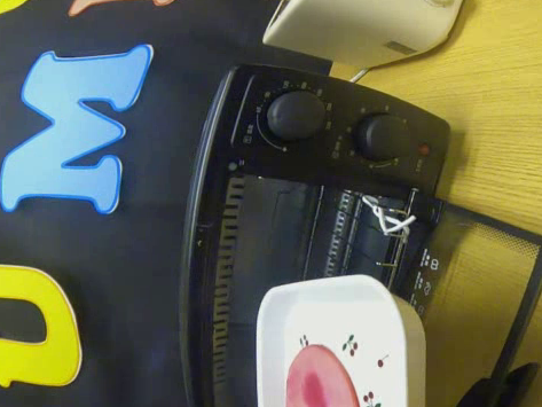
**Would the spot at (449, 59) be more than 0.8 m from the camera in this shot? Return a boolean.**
false

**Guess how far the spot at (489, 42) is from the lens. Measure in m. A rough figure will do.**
0.27 m

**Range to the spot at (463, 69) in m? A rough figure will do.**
0.29 m

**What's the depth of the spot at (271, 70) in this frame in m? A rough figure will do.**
0.24 m

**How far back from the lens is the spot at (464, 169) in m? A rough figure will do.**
0.26 m

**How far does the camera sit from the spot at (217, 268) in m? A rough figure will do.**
0.26 m

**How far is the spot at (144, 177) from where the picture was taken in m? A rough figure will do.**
0.68 m

